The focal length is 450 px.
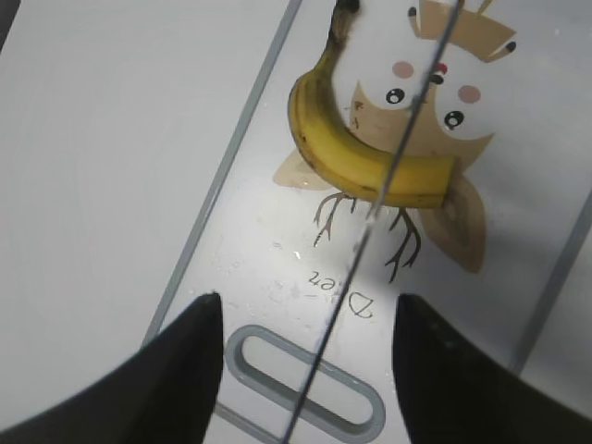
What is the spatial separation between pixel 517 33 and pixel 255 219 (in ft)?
0.653

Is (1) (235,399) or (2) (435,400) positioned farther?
(1) (235,399)

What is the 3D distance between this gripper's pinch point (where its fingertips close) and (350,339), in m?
0.184

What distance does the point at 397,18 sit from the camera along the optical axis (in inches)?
11.43

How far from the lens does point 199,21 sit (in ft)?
1.061

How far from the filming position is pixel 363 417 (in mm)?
292

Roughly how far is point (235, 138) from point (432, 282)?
16.0 centimetres

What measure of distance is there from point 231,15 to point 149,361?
0.936 feet

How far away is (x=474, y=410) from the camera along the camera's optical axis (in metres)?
0.070

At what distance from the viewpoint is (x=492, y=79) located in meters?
0.278

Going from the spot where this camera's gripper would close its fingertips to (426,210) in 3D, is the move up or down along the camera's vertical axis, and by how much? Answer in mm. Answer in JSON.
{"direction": "up", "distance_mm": 31}

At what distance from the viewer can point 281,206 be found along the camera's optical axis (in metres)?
0.304

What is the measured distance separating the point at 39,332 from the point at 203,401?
0.308 m

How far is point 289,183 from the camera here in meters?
0.303

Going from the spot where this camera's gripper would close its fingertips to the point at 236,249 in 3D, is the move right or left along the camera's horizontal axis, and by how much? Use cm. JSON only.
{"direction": "left", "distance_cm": 4.4}

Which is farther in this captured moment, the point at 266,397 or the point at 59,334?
the point at 59,334

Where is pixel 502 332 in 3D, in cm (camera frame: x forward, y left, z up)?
(27.5, -12.3, -7.5)

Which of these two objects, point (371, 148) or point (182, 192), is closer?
point (371, 148)

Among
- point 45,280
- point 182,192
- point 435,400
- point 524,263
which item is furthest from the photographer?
point 45,280

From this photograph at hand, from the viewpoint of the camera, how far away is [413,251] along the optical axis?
0.285 m

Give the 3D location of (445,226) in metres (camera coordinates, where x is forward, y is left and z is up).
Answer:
(0.282, -0.091, -0.011)

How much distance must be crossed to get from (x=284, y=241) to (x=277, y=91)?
0.333ft

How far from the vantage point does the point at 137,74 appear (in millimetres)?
333

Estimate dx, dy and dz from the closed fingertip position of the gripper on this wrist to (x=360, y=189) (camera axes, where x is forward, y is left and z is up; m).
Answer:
(0.144, -0.034, 0.043)

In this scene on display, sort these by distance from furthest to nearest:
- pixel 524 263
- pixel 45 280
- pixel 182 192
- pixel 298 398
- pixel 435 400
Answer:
pixel 45 280 > pixel 182 192 > pixel 298 398 > pixel 524 263 > pixel 435 400

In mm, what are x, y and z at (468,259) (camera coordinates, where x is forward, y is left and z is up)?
(279, -104, -32)

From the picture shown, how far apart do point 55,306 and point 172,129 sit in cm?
16.2
